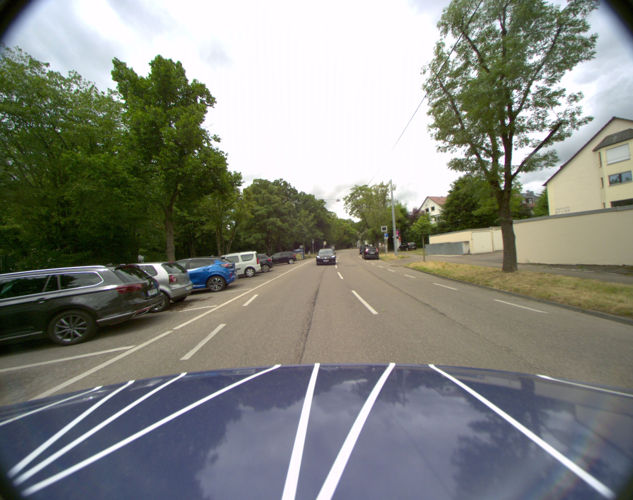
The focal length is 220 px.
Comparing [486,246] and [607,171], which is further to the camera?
[607,171]

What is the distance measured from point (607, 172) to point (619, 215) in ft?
77.3

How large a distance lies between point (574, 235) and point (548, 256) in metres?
1.43

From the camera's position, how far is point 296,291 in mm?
8819

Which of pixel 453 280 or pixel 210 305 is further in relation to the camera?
pixel 453 280

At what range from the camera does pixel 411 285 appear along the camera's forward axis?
946cm

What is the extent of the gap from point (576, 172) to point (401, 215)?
20.6 meters

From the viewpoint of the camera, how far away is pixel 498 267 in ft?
39.2

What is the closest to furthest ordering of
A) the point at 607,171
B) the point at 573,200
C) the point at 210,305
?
the point at 210,305
the point at 607,171
the point at 573,200

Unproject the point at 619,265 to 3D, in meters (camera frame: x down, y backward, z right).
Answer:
(0.56, -9.19, 12.49)

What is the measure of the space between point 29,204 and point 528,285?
21.6m

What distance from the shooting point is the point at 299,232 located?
126ft

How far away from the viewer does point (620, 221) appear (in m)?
9.09

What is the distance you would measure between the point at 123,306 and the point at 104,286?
0.50m

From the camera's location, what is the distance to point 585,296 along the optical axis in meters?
5.55

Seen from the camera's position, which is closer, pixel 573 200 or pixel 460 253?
pixel 460 253

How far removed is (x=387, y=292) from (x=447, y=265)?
8.18 m

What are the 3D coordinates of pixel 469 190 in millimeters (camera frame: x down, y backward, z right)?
(-2427, -8717, 5964)

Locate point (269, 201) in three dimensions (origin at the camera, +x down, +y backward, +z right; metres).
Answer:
(-6.87, -30.23, -6.54)

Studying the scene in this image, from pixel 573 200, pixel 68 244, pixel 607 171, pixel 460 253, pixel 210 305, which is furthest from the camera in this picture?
pixel 573 200

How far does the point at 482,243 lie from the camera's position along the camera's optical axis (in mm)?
21379

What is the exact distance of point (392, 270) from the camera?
49.6 ft

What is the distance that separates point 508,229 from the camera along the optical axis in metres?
8.33
